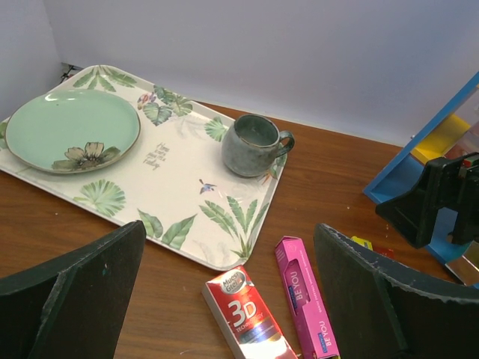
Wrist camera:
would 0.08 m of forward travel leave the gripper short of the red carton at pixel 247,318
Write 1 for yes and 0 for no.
0
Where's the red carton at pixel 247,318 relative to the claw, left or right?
right
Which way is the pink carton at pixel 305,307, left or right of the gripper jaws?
right
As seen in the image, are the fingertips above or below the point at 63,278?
above
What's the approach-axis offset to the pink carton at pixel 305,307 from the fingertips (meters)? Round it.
0.05 m
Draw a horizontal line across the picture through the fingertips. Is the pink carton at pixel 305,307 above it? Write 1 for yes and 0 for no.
0
